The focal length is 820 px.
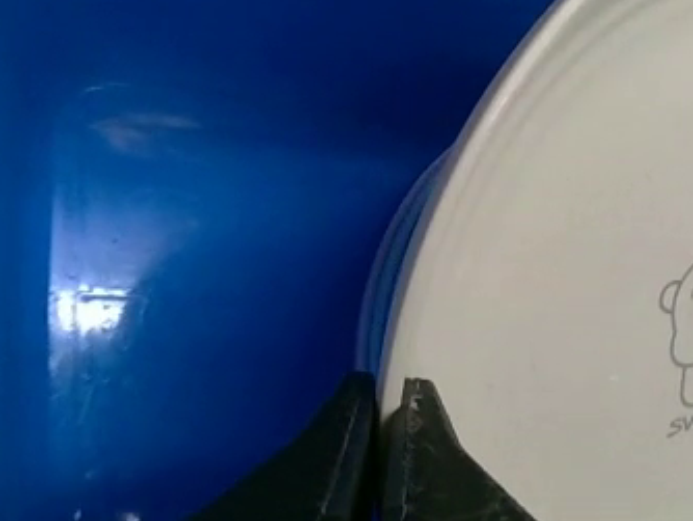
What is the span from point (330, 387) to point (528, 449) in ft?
0.35

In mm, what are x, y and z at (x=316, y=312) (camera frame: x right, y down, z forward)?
(-9, 17, 264)

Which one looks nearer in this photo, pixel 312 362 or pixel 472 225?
pixel 472 225

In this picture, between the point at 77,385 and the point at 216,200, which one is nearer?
the point at 77,385

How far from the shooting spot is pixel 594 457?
0.17 m

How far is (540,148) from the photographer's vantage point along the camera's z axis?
0.14 m

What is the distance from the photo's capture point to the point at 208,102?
0.26 meters

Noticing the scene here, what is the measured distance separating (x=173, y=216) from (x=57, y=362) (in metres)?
0.05

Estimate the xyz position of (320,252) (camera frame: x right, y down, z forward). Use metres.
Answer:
(-0.008, -0.002, 0.269)

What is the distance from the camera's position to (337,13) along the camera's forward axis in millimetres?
234

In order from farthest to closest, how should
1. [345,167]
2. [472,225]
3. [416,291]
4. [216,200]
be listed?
[345,167] → [216,200] → [472,225] → [416,291]

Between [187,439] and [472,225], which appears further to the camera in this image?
[187,439]

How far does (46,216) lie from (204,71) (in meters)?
0.06

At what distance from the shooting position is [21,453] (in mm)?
219

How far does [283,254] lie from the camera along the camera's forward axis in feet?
0.86

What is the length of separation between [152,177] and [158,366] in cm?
5.6

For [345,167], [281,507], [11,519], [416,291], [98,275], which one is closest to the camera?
[281,507]

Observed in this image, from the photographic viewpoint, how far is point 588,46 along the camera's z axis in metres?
0.14

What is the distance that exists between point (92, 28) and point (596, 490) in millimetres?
175

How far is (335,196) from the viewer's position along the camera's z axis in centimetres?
27.5

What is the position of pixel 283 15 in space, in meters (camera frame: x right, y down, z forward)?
(-0.017, -0.068, 0.233)

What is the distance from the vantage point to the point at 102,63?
0.785 ft

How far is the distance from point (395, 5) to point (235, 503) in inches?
6.88
